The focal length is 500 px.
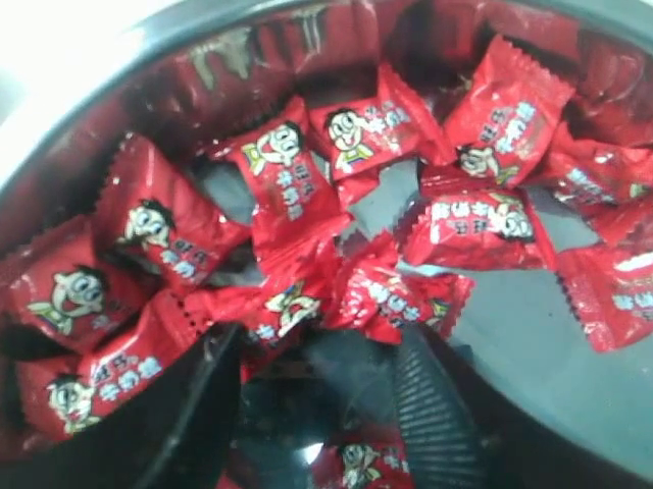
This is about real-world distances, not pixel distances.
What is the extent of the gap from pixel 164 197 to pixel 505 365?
0.106 m

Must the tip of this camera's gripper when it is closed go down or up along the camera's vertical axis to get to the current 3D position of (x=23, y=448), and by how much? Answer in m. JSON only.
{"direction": "down", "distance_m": 0.022}

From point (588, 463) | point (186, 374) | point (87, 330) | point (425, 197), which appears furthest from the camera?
point (425, 197)

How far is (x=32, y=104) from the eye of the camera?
0.098 m

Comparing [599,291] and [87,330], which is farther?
[599,291]

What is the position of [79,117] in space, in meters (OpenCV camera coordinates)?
(-0.048, -0.021, 0.100)

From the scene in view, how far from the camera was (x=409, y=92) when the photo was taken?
0.433 ft

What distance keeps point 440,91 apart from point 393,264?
5.2 cm

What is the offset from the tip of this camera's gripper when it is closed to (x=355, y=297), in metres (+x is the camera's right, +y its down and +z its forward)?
(0.008, -0.013, 0.008)

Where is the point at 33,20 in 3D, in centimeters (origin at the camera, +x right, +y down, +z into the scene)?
(-8.3, -5.8, 14.4)

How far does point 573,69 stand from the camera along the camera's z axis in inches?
5.19

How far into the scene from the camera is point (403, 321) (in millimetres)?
128

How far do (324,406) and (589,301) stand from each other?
8.2cm

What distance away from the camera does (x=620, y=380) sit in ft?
0.498

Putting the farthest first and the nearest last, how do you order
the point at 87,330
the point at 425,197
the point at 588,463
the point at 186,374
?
the point at 425,197 → the point at 87,330 → the point at 186,374 → the point at 588,463

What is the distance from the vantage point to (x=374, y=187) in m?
0.139

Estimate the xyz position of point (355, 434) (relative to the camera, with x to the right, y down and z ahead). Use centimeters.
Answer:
(0.8, 5.5, 13.3)

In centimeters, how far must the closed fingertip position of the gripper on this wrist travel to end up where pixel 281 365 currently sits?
1.9

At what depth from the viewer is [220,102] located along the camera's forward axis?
0.122m

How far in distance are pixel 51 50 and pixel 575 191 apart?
0.498ft

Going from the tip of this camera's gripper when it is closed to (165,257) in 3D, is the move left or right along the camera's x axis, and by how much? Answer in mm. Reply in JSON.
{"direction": "left", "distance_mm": 37}

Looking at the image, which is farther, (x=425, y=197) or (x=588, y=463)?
(x=425, y=197)

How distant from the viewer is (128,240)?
0.382ft

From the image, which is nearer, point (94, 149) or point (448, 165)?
point (94, 149)

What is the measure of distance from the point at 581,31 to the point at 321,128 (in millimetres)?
65

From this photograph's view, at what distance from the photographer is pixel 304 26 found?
110 mm
